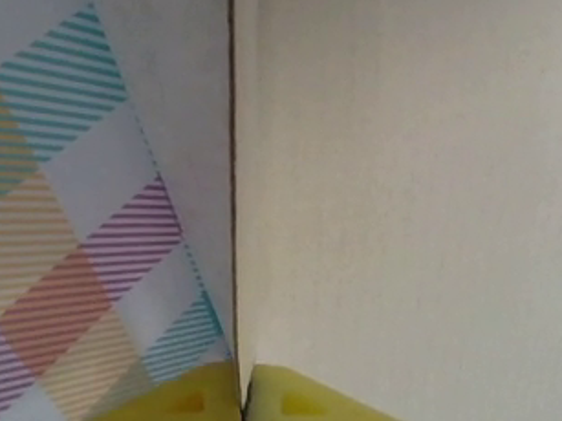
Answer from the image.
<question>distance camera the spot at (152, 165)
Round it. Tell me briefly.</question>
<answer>59 centimetres from the camera.</answer>
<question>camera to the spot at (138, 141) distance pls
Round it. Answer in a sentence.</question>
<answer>It's roughly 57 centimetres from the lens.</answer>
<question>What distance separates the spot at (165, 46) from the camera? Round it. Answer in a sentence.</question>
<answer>That's 44 centimetres.</answer>
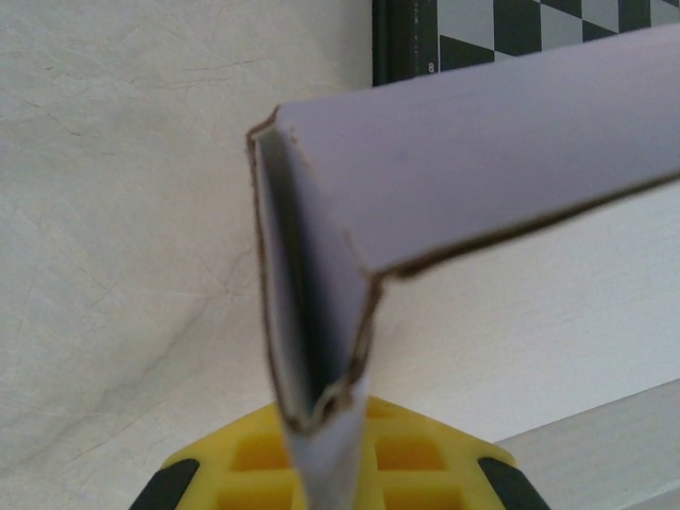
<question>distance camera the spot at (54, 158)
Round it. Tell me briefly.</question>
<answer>18 centimetres from the camera.</answer>
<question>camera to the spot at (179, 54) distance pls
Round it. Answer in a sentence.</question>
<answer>It's roughly 21 centimetres from the lens.</answer>
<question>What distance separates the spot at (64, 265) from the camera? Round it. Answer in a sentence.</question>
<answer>That's 18 centimetres.</answer>
